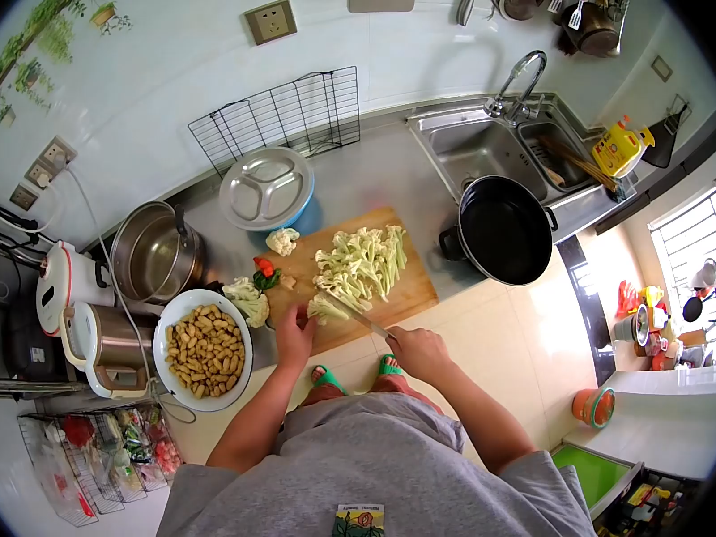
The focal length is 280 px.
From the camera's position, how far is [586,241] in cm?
151.9

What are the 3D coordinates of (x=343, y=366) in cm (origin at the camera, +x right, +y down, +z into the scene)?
(-6.5, 45.5, 122.7)

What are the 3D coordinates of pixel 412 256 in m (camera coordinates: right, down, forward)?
(0.123, -0.027, 0.608)

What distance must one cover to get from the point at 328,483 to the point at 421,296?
44.5cm

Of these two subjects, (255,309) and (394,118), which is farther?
(394,118)

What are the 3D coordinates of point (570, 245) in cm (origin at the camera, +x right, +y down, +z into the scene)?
(142.3, -15.4, 143.4)

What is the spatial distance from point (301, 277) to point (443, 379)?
368mm

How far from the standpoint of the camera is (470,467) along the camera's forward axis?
220mm

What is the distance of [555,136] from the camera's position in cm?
83.7

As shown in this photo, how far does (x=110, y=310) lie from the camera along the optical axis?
0.552 metres

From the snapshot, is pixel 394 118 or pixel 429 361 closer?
pixel 429 361

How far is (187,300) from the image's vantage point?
541mm

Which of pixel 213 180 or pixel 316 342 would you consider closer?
pixel 316 342

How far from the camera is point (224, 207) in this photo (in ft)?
1.851

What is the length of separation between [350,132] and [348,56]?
227mm

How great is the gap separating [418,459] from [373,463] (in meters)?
0.047

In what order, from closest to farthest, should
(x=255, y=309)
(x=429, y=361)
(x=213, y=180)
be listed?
(x=429, y=361), (x=255, y=309), (x=213, y=180)

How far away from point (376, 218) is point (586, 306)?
1622 mm

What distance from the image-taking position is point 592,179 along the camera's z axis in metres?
0.735

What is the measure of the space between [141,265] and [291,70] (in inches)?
24.47

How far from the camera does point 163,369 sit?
494mm

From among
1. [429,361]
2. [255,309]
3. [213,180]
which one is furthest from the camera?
[213,180]

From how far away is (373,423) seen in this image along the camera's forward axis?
316 mm
